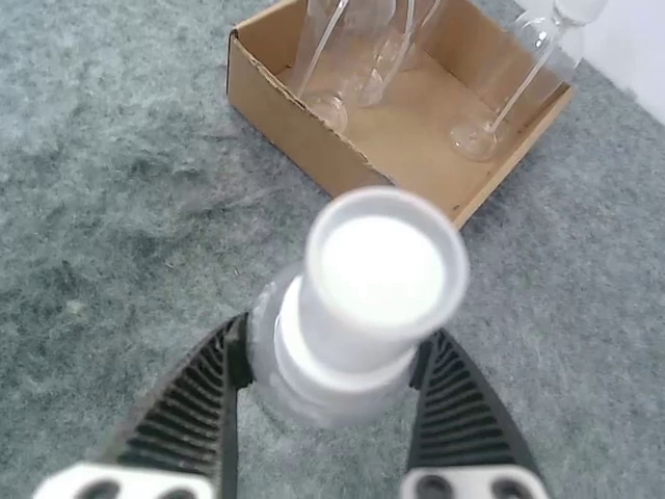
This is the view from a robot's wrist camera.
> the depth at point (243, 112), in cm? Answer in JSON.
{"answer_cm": 27.9}
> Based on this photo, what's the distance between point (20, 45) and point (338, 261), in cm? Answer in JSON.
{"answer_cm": 28.8}
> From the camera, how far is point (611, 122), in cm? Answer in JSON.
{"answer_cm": 39.7}
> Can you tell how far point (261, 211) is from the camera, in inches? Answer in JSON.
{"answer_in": 10.1}
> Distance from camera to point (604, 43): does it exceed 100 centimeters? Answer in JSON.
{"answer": false}
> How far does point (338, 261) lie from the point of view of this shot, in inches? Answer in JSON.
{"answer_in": 3.0}
